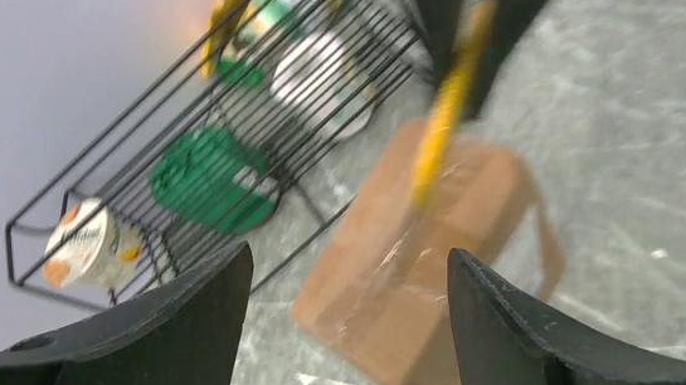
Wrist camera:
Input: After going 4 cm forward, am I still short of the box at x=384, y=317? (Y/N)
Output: Y
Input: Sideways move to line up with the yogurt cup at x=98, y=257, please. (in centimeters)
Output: left by 26.1 cm
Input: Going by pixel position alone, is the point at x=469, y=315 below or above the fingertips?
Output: below
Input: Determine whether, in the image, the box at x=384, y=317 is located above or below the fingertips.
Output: below
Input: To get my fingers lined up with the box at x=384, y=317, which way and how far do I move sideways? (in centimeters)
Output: right by 1.6 cm
